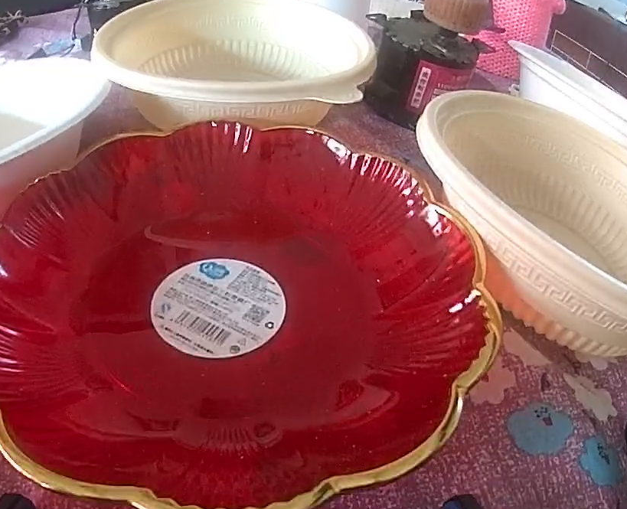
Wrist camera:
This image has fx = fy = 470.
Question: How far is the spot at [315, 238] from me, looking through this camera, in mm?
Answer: About 163 mm.

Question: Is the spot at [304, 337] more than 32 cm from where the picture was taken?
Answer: No.

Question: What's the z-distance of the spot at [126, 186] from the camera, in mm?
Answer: About 156 mm.

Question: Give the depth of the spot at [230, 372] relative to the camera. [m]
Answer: About 0.125 m.

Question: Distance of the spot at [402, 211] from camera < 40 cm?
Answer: Yes.

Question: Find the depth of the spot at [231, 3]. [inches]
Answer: About 9.3 in.

